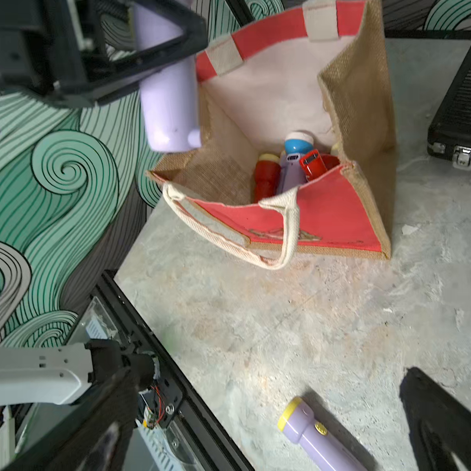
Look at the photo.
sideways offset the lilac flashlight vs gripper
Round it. Right: 4 cm
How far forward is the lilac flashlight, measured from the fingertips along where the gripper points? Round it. 13 cm
